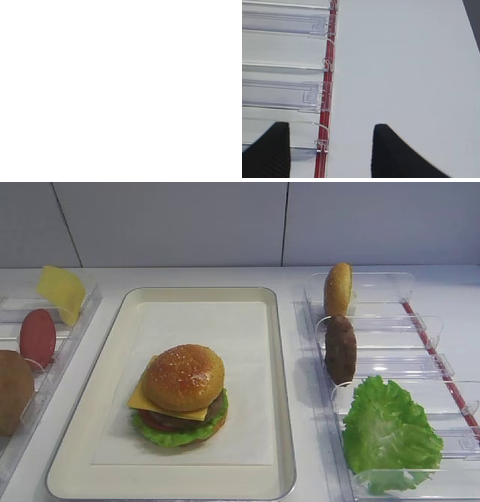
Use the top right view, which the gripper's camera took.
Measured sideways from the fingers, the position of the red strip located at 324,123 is 10 mm to the left.
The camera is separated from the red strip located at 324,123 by 318 mm.
